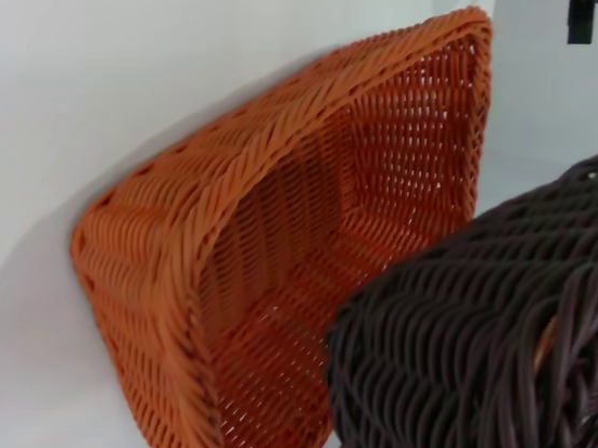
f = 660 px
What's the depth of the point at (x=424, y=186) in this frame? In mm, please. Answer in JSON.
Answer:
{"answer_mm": 467}
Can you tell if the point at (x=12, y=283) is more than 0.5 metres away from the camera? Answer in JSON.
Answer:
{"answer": false}
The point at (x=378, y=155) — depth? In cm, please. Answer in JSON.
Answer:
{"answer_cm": 46.6}
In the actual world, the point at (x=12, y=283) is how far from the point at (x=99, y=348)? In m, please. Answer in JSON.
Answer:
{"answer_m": 0.065}
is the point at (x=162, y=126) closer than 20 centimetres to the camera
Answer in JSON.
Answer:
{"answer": false}
